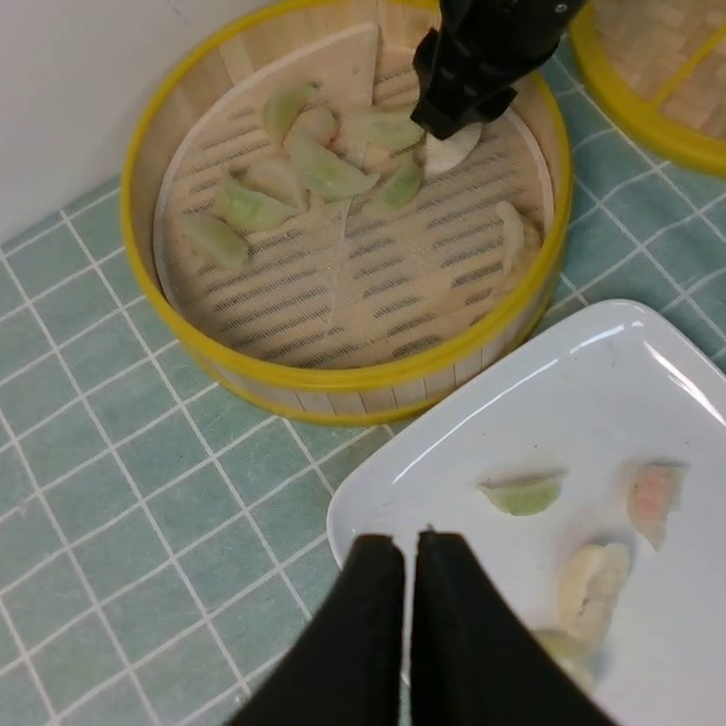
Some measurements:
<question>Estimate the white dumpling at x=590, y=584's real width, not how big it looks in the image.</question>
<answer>I'd estimate 31 mm.</answer>
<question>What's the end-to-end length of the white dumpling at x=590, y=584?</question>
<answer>It's about 51 mm long.</answer>
